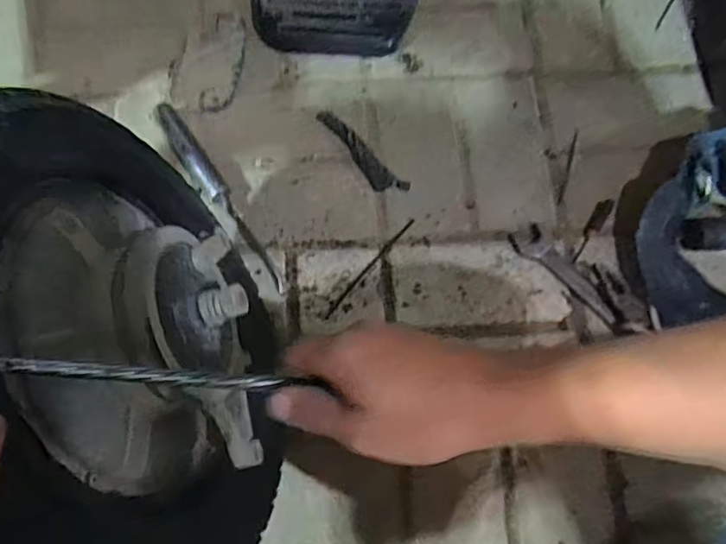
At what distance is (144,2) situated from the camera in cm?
70.0

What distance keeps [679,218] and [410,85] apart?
1.062 ft

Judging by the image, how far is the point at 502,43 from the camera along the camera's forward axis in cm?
70.1

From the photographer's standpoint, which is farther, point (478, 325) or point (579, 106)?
point (579, 106)

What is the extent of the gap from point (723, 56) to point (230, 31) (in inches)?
22.13

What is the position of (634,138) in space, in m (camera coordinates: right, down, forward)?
(0.299, -0.148, 0.662)

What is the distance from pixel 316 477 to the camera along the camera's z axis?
55.2 centimetres

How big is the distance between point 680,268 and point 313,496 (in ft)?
1.41

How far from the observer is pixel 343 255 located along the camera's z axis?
2.023ft

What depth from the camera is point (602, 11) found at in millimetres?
718

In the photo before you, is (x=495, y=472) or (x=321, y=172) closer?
(x=495, y=472)

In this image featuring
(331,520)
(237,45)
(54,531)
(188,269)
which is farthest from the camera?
(237,45)

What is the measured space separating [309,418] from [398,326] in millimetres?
66

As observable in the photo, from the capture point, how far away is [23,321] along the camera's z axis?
1.070 feet

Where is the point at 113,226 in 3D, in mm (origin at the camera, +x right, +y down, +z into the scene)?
(-185, -34, 419)

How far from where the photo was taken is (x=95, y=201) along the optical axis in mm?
422

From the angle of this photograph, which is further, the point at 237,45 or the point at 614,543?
the point at 237,45

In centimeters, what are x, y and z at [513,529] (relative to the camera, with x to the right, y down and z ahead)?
(14.0, 24.2, 55.4)

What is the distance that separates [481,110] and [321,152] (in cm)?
19.0

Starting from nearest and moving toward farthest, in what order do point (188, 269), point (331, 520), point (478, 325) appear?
point (188, 269) < point (331, 520) < point (478, 325)

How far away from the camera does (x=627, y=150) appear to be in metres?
0.66

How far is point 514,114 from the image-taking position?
67.4 cm

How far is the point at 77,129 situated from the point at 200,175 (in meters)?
0.20
